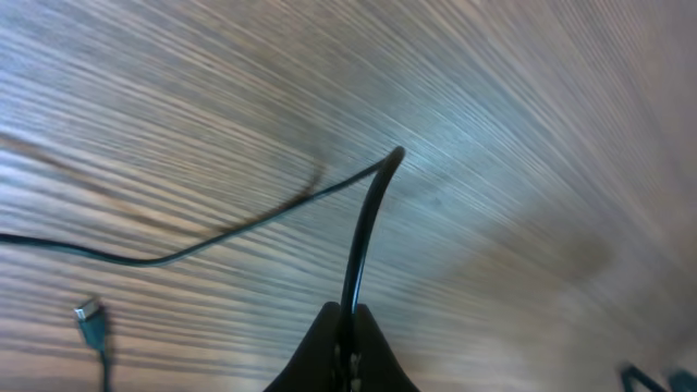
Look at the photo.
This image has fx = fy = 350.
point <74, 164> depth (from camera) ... 13.2 cm
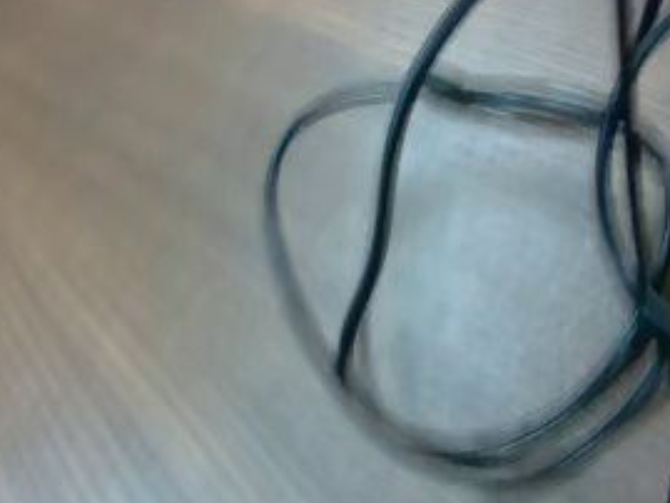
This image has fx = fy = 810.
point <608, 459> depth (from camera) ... 20.3 cm
